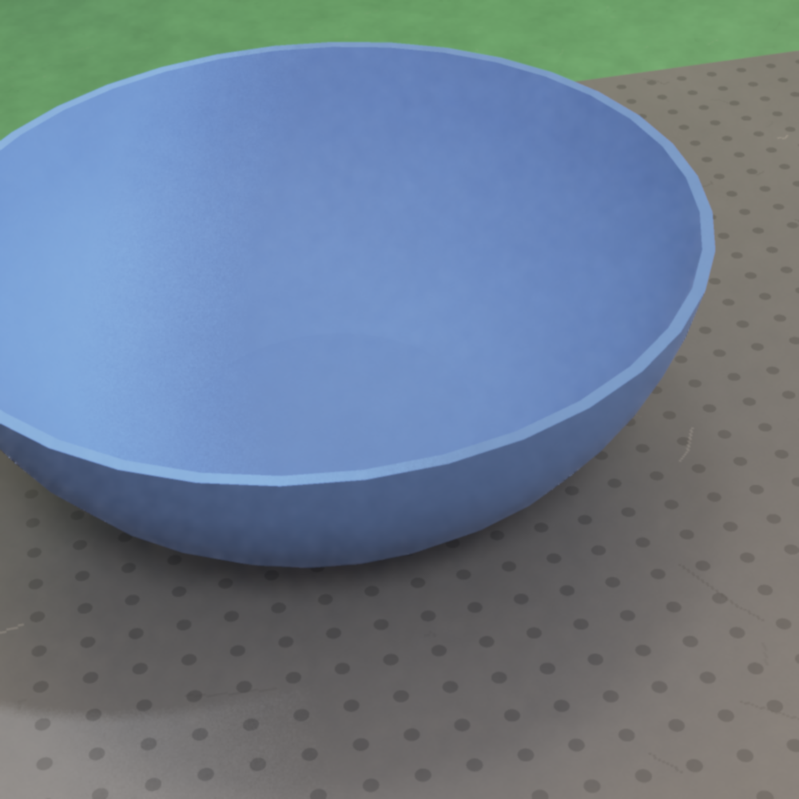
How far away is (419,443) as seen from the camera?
426 millimetres

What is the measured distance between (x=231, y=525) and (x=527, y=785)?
8.3 cm

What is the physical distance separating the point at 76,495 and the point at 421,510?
0.07m

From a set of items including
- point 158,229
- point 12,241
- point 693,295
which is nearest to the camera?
point 693,295

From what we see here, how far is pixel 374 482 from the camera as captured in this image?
322 millimetres

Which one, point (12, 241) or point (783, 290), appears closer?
point (12, 241)

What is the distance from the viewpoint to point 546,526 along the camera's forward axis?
40.5 centimetres

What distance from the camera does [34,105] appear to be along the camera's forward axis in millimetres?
2026

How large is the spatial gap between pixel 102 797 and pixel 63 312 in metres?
0.15

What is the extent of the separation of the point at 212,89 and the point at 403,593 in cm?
16.6

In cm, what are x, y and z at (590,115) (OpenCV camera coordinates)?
(5.2, -7.7, 44.1)

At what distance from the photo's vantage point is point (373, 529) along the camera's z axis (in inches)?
13.28

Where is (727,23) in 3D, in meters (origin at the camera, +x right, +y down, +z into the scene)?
(0.428, -0.490, 2.124)

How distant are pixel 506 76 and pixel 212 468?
13.9 centimetres

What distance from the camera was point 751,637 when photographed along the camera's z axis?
373 millimetres

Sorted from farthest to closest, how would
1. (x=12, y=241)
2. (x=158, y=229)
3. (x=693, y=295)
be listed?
(x=158, y=229) > (x=12, y=241) > (x=693, y=295)

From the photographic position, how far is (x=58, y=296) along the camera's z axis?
17.37 inches

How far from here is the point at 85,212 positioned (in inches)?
17.86

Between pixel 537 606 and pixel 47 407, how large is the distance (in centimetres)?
13.4

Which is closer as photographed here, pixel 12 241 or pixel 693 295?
pixel 693 295

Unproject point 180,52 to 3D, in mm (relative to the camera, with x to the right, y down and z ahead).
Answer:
(-285, -453, 2125)

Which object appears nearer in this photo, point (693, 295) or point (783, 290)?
point (693, 295)

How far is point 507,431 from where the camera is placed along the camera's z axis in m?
0.42
